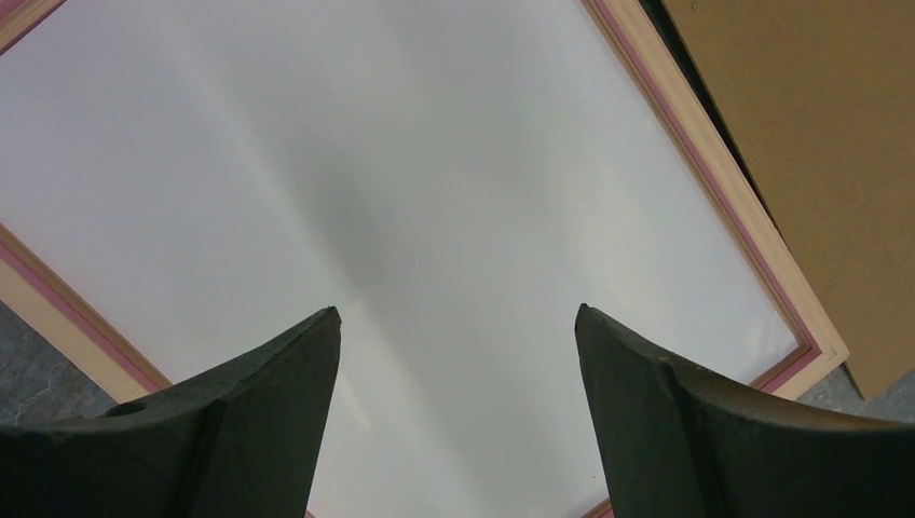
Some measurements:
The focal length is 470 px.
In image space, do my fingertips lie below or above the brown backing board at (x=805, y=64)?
In the picture, the fingertips are below the brown backing board at (x=805, y=64).
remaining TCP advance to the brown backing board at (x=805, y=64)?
Still 164 mm.
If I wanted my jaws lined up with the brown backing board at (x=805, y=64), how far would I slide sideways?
190 mm to the right, approximately.
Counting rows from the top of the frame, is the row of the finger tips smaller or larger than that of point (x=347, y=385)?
The row number is smaller for the finger tips.
